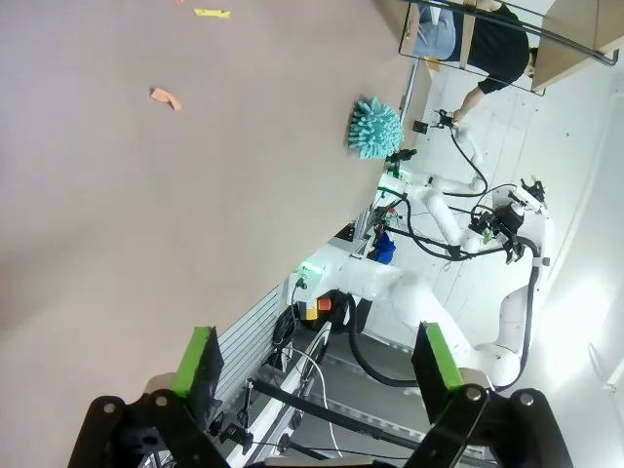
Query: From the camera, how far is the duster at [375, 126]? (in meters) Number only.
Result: 0.58
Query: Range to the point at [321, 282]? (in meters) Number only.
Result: 0.99
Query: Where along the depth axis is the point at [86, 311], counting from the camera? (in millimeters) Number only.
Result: 189
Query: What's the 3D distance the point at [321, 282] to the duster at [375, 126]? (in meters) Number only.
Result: 0.53
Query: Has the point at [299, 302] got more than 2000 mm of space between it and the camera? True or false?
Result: False
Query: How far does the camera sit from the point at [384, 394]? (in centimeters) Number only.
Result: 256
